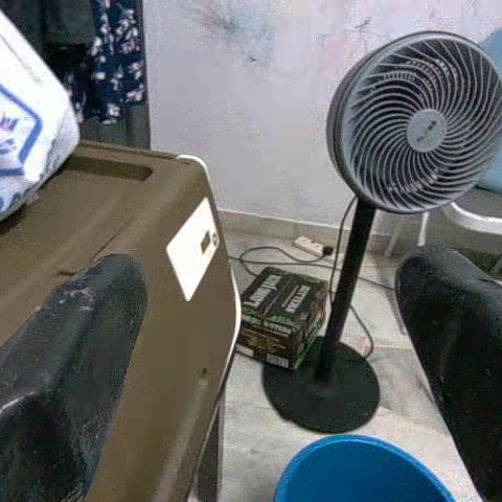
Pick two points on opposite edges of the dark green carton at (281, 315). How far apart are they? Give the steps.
Physical size ≈ 25.3 cm
Edges: (269, 363), (292, 273)
Apparent size = √((292 - 269)² + (363 - 273)²) = 93 px
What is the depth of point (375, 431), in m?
0.96
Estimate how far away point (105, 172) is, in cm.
37.9
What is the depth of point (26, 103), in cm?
29.8
